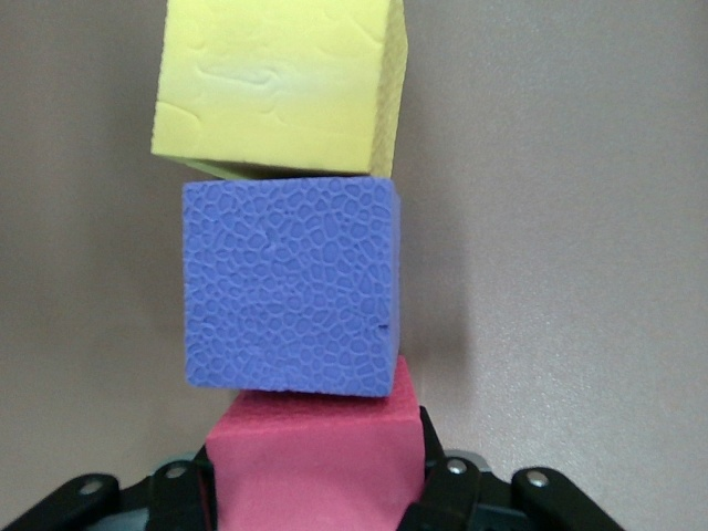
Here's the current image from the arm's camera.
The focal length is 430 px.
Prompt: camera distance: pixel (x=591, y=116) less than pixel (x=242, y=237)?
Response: no

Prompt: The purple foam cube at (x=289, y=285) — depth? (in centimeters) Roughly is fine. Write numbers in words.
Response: eleven centimetres

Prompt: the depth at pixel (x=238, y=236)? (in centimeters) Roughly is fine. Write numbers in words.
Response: eleven centimetres

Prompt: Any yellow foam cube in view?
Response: yes

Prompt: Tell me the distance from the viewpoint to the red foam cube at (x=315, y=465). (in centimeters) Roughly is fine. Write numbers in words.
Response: eleven centimetres

